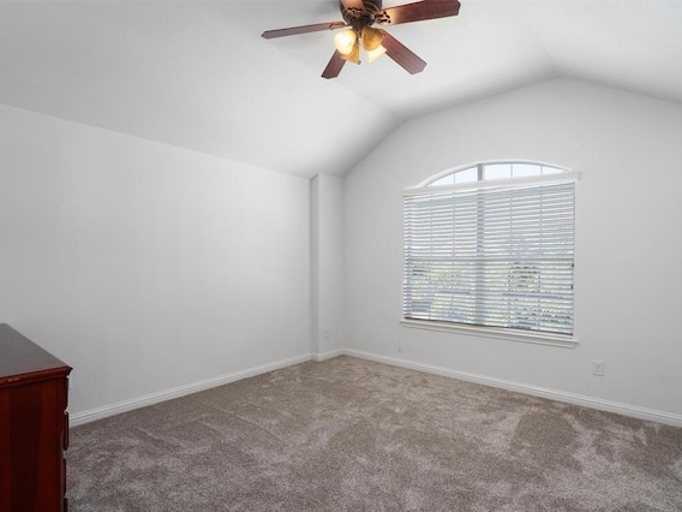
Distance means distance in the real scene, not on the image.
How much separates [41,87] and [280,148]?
1.99 m

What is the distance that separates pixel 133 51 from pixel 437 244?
3.23 meters

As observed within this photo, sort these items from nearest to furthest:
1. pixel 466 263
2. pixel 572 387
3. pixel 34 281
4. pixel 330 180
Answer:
pixel 34 281 < pixel 572 387 < pixel 466 263 < pixel 330 180

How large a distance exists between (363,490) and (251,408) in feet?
4.72

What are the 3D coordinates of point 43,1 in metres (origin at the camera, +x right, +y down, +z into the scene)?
(-1.60, -1.37, 2.13)

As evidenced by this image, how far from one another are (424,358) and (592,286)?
5.95ft

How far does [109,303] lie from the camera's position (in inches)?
124

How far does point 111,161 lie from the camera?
3.16 m

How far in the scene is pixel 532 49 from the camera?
2972 mm

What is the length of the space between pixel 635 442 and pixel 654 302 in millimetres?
1072

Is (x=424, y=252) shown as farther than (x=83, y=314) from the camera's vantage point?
Yes

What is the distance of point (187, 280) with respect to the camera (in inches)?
144

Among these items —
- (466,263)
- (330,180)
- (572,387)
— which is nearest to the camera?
(572,387)

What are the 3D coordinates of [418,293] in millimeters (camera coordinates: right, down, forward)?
(886, 431, 4497)

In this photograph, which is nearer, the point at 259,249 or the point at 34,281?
the point at 34,281

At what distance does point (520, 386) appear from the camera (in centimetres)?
369

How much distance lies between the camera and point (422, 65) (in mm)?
2557

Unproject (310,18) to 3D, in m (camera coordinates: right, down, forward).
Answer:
(-0.20, -1.54, 2.56)

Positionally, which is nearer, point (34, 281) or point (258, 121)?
point (34, 281)

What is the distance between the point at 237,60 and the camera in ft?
9.49

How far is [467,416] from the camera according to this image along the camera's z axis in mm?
3114

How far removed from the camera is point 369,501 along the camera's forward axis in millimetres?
2041

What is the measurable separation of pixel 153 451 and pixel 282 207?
2757 mm
